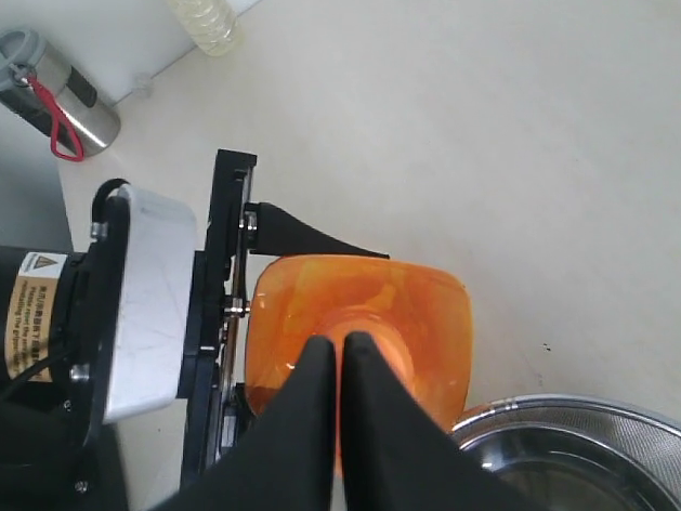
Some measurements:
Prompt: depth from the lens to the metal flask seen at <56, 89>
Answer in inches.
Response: Looks like 23.2 in.

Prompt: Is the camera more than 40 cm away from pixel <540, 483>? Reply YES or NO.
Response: NO

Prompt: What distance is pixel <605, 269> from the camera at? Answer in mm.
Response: Maybe 359 mm.

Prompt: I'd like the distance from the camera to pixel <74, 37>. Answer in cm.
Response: About 63.7 cm from the camera.

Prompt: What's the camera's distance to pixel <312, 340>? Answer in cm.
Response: Its depth is about 11.6 cm.

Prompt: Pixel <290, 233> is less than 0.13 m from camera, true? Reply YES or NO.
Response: NO

